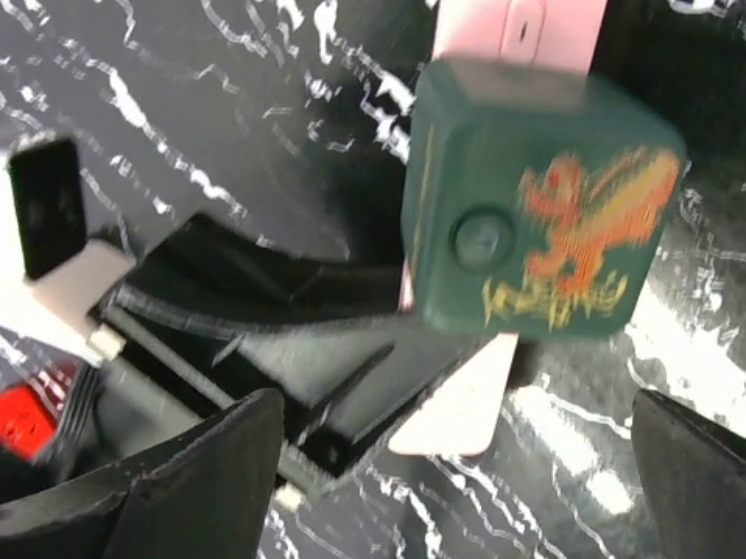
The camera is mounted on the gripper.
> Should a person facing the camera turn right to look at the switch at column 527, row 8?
No
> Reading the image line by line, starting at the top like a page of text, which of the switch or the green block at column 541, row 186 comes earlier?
The switch
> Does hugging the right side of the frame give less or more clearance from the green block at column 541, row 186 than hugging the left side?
Less
